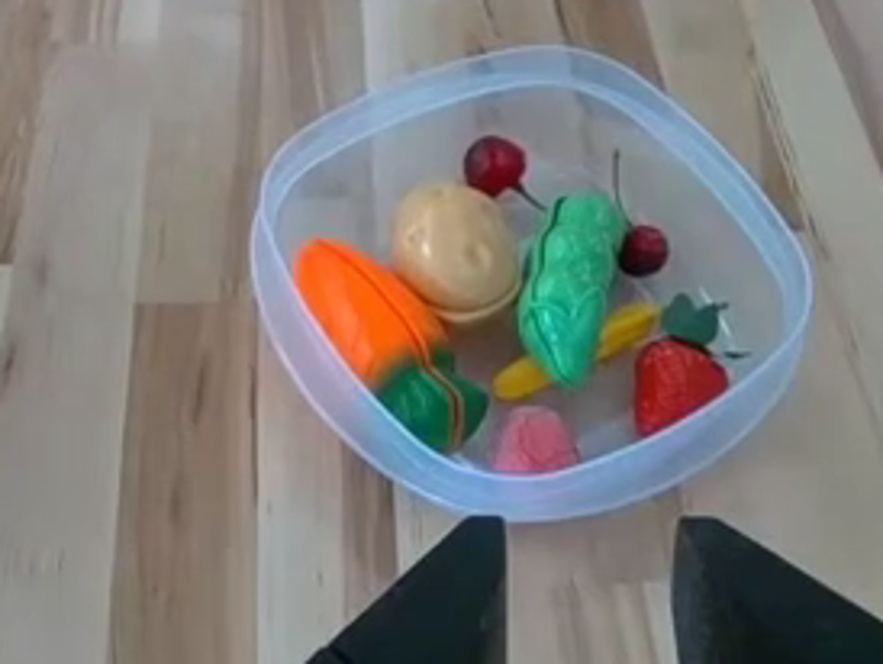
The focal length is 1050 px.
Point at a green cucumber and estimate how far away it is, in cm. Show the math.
Location: (572, 278)
Edge pixels: (528, 274), (612, 295)
Apparent span = sqrt((612 - 528)**2 + (295 - 274)**2) = 87 px
True span ~ 2.9 cm
Distance = focal length * true span / apparent span = 1050 * 2.9 / 87 = 35.0 cm
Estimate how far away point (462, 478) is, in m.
0.327
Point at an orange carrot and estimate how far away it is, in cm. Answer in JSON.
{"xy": [352, 307], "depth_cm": 33.6}
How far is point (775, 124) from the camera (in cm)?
47.4
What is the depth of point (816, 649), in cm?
7.6
